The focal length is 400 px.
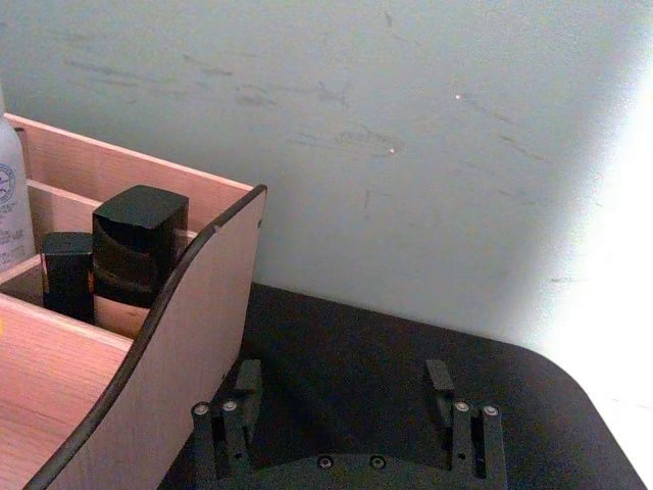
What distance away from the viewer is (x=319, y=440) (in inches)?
10.02

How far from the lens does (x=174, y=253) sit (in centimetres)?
18.6

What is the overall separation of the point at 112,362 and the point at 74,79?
0.277 meters

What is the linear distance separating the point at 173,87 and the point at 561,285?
0.381m

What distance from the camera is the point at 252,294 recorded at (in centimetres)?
37.3

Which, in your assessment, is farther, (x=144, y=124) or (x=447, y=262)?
(x=447, y=262)

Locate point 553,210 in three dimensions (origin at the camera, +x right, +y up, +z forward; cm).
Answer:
(19.4, 2.9, 33.8)

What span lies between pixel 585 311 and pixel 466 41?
0.273m

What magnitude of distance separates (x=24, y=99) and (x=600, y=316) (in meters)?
0.556

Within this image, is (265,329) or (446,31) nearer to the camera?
(446,31)

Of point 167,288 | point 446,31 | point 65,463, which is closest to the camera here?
point 65,463

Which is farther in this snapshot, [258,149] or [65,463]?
[258,149]

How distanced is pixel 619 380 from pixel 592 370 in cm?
3.3

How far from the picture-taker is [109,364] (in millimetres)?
159

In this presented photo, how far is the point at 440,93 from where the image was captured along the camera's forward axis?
11.97 inches

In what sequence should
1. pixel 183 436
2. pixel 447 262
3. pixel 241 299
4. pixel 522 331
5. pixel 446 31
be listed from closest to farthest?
pixel 183 436
pixel 241 299
pixel 446 31
pixel 447 262
pixel 522 331

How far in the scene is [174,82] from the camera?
320 millimetres

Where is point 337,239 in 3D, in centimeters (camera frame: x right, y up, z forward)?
(1.2, 0.5, 36.9)

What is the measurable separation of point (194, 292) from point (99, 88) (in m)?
0.246

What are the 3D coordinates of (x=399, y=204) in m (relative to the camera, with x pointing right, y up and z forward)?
(0.065, 0.035, 0.348)

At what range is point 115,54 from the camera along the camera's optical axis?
0.314 metres

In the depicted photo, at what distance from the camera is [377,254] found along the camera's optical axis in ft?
1.223

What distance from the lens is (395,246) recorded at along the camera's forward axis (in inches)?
14.44
